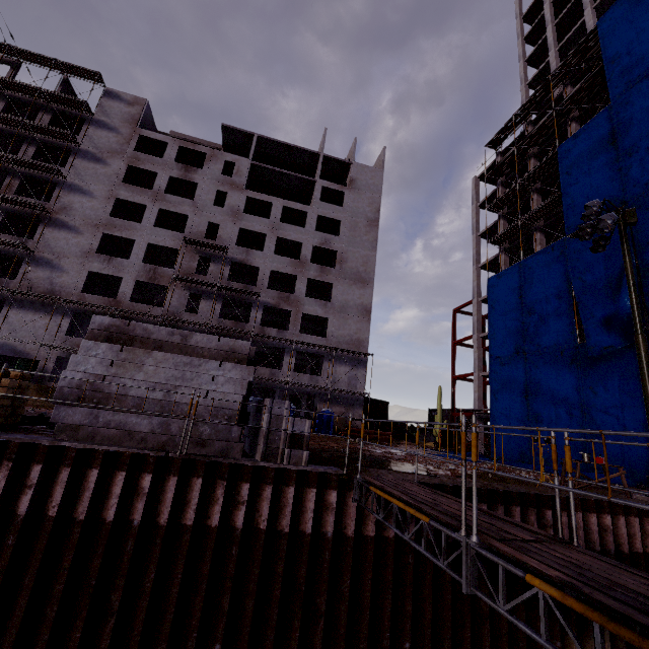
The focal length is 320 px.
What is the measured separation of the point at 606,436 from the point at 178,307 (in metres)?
33.2

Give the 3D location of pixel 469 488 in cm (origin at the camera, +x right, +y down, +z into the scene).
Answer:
(369, 418, 828)

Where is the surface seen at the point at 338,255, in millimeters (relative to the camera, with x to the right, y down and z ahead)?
(1537, -7800, 36438)

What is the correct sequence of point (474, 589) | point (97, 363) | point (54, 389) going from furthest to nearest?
point (54, 389) > point (97, 363) > point (474, 589)

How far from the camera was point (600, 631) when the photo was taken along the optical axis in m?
2.44

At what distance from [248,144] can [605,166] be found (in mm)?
35104

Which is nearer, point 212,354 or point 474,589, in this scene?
point 474,589

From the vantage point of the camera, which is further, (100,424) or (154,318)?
(154,318)

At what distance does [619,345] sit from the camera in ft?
59.7

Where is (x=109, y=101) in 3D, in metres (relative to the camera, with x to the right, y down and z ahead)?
(-22.89, -23.64, 34.47)

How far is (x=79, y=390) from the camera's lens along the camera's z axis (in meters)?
7.38

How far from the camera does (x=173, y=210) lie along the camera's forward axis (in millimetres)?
33125

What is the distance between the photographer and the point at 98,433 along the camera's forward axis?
7.25 meters

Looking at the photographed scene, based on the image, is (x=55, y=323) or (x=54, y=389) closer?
(x=54, y=389)

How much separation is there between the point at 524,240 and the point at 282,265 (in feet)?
76.0

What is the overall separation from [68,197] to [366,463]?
3696 centimetres

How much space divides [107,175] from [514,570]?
41.2 meters

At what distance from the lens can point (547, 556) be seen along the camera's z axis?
3.46m

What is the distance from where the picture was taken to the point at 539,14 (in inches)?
1678

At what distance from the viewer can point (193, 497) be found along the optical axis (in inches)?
267

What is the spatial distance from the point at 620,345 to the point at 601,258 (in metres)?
5.75

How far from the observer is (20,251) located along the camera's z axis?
28750 millimetres

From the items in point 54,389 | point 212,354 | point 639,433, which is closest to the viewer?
point 639,433
